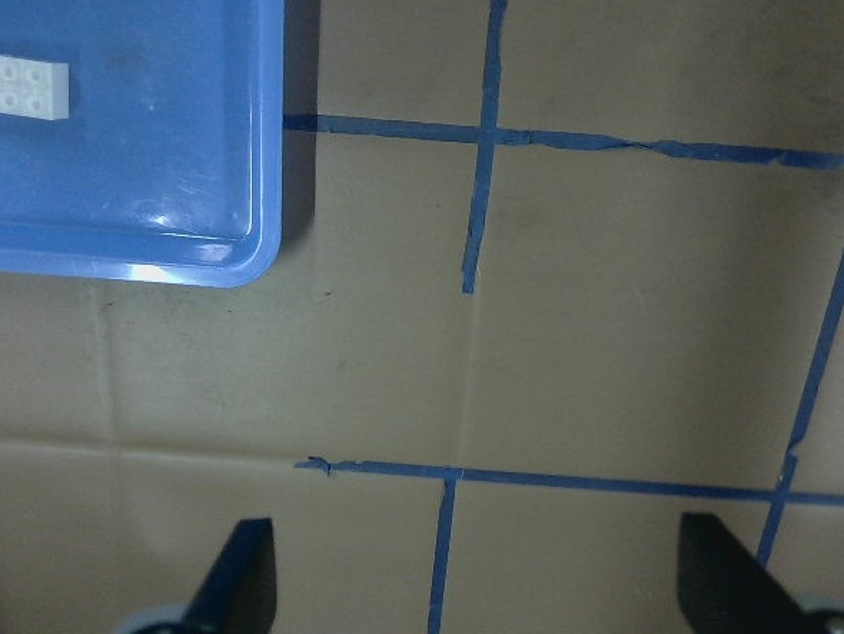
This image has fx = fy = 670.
How far forward, along the gripper's axis, is the blocks from the tips of the jaws, in cm? Return JSON.
Answer: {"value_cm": 24.1}
Find the left/right offset of the blocks relative to the tips of the gripper. (in cm) Return JSON. Count right as positive.
Answer: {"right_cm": -24.9}
In the gripper's own coordinates, how far up or down is the blocks from its approach axis, in cm? Return JSON. Use signs: + is up.
Answer: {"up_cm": 14.9}
